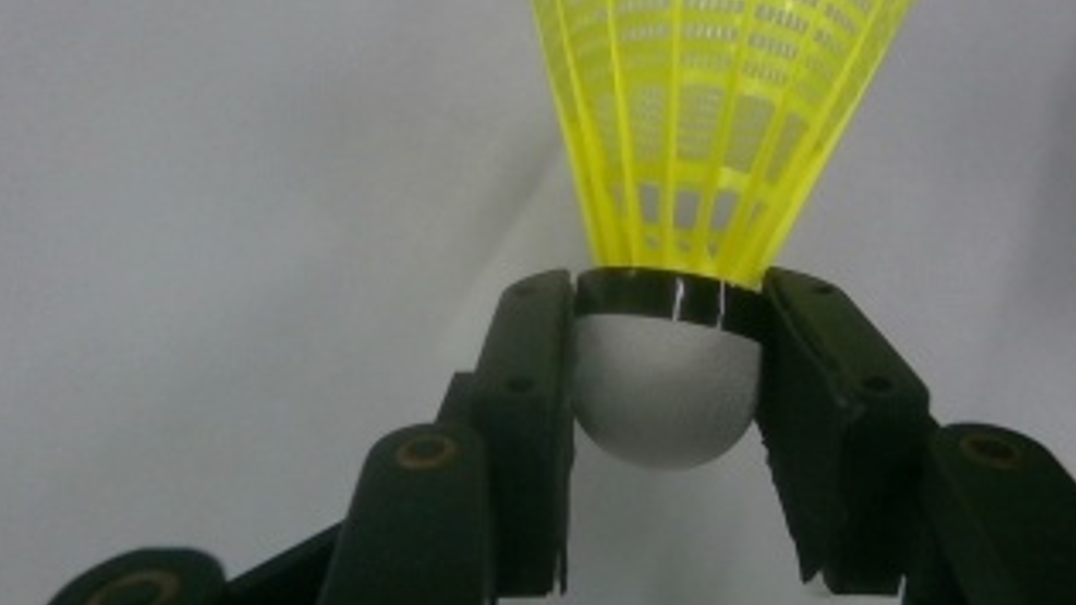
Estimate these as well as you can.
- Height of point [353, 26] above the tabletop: 0 centimeters
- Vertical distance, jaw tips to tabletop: 5 centimeters
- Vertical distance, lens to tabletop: 15 centimeters
